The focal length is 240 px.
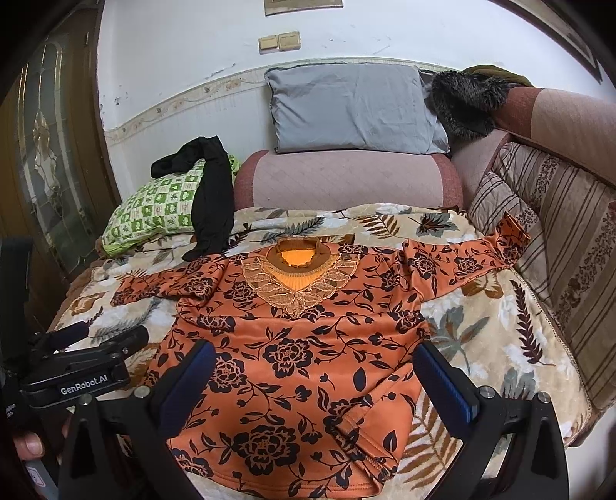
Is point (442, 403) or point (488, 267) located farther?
point (488, 267)

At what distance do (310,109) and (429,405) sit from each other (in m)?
0.879

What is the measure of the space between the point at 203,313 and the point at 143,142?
1.118 m

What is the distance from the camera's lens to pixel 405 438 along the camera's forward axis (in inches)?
8.08

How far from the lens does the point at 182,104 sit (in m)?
0.771

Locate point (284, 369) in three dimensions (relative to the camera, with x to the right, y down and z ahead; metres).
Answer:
(-0.040, 0.143, 0.317)

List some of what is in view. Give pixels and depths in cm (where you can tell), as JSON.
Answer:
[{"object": "pinkish sofa backrest", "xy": [347, 181], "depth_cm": 69.5}, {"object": "striped cushion", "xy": [554, 239]}, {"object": "white wall", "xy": [185, 50]}, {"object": "patterned border strip", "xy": [185, 102], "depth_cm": 76.6}]

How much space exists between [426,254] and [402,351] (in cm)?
25.9

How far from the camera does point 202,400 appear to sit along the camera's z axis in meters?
0.262

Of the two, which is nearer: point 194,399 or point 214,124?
point 194,399

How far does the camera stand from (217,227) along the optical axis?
0.634m

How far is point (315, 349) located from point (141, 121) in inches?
52.50

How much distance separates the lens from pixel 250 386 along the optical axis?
29.0 centimetres

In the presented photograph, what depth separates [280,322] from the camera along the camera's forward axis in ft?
1.188

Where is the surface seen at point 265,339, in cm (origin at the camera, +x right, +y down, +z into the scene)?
(-7.5, 11.0, 36.1)

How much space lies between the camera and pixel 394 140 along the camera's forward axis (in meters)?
0.696

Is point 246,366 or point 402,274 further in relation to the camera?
point 402,274

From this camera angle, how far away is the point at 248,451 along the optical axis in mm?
206
